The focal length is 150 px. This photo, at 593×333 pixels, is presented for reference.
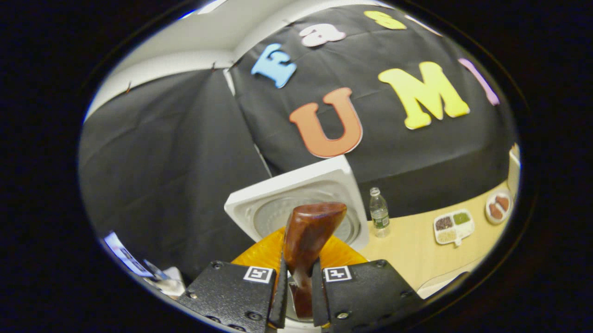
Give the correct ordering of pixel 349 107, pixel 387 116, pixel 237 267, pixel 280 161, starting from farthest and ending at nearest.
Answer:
1. pixel 280 161
2. pixel 349 107
3. pixel 387 116
4. pixel 237 267

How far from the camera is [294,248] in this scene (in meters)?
0.075

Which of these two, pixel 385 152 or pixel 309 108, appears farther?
pixel 309 108

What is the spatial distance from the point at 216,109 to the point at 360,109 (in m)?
0.881

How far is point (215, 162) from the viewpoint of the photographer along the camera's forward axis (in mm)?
859

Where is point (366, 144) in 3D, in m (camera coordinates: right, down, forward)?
(0.272, -0.114, 0.543)

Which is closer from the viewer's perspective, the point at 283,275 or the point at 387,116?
the point at 283,275

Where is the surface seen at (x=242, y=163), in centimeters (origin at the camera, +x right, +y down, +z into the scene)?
(-32.1, -4.0, 81.8)

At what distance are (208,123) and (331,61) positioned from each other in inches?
33.16

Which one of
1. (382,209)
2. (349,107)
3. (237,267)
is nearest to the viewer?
(237,267)

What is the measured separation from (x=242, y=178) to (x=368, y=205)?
2.212 feet

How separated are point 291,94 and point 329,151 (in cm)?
37.5

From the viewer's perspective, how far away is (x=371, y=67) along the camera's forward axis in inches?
16.77

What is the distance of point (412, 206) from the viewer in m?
0.488

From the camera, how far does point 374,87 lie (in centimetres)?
45.5

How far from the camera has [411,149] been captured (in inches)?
17.85

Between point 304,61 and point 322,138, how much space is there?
47.2cm

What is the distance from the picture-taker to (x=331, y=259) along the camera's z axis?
8.6 centimetres

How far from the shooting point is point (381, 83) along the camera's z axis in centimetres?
43.5

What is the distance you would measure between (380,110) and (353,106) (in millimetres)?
112

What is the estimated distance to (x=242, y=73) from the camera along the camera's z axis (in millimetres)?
760

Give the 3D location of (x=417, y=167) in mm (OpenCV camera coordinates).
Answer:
(474, -9, 452)
